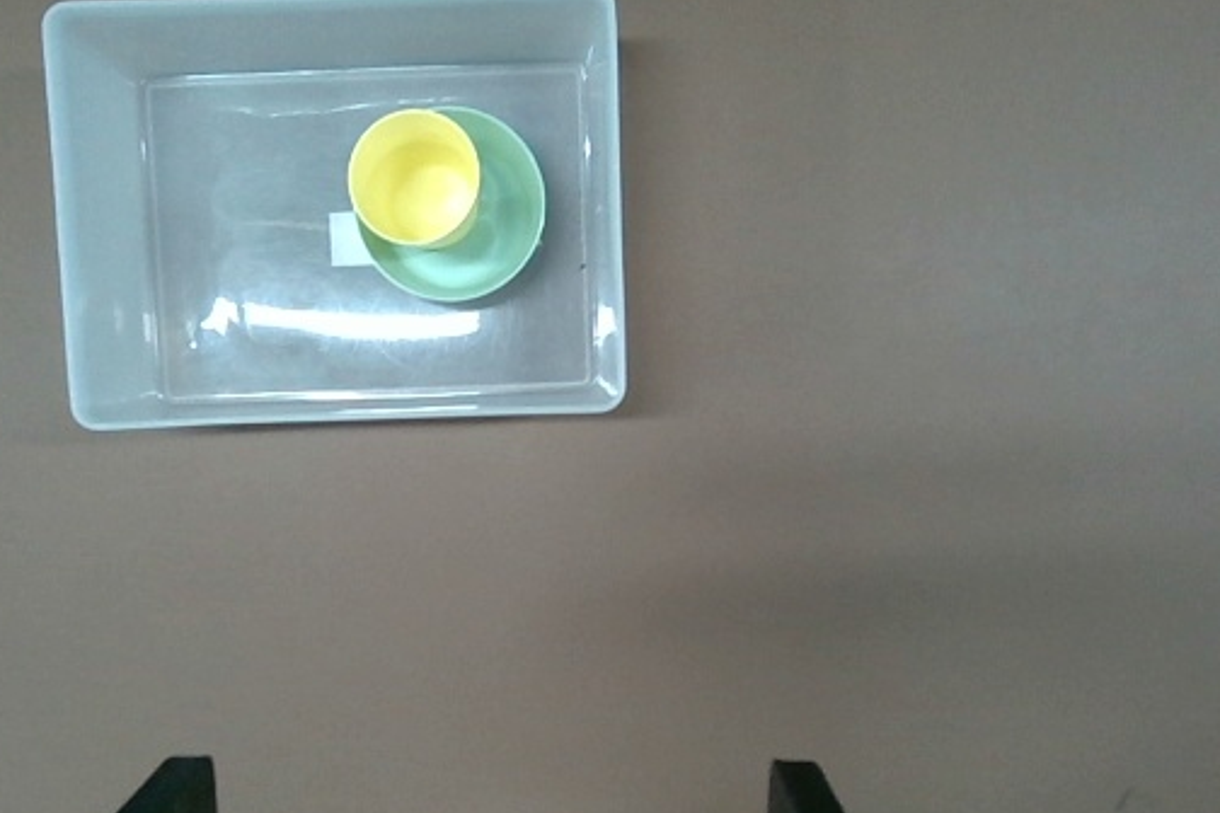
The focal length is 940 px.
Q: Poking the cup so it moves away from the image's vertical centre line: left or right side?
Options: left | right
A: right
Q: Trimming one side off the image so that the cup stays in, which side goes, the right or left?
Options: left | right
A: right
